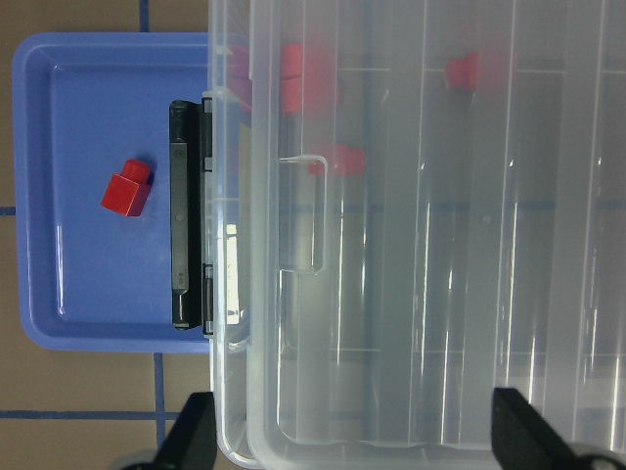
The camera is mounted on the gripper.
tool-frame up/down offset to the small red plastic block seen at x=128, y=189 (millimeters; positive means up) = 71
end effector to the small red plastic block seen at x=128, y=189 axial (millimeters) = 313
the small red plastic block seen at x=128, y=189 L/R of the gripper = left
